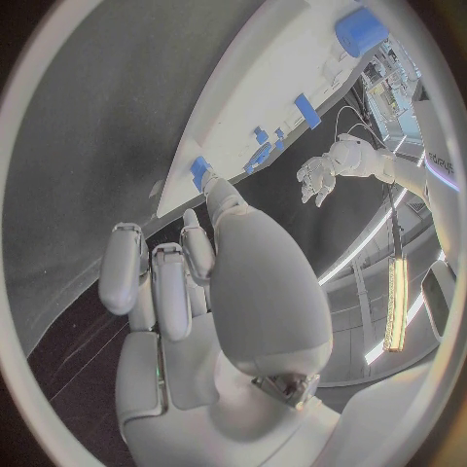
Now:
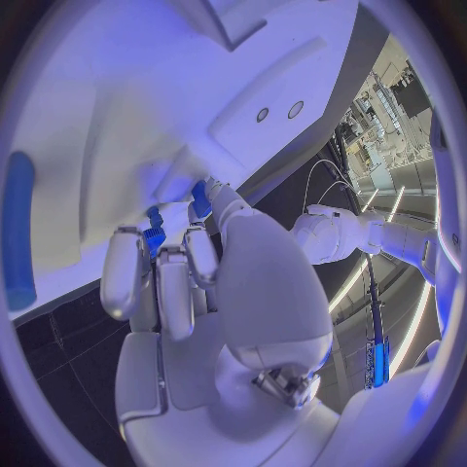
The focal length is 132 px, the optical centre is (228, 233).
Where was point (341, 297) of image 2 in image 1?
[367, 240]
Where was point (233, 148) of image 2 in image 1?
[311, 103]
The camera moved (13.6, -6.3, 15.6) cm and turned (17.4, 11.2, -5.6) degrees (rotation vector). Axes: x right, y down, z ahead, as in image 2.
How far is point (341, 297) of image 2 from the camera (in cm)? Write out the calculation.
Match in image 1: (367, 240)
Lens distortion: too large to triangulate
Depth ≈ 181.3 cm
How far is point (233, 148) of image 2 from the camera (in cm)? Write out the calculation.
Match in image 1: (311, 103)
Lens distortion: too large to triangulate
Depth ≈ 11.6 cm
